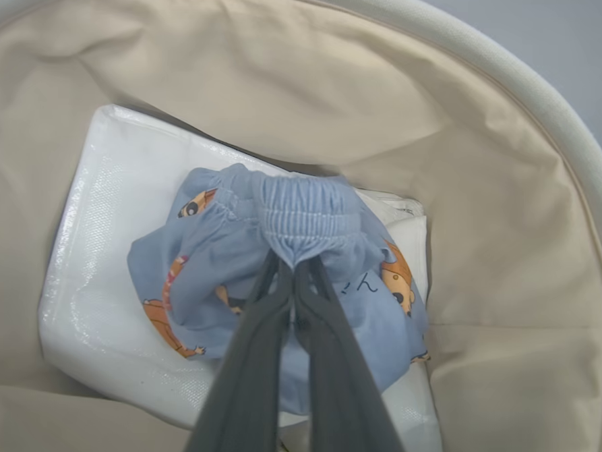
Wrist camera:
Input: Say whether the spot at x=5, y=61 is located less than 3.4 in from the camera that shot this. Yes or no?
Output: No
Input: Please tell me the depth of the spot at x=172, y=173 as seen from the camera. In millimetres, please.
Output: 233 mm
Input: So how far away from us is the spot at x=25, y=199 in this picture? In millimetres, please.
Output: 185 mm
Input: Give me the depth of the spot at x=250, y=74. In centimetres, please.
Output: 19.4 cm
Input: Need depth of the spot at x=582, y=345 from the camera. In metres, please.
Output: 0.133 m
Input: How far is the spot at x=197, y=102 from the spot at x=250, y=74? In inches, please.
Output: 1.7 in
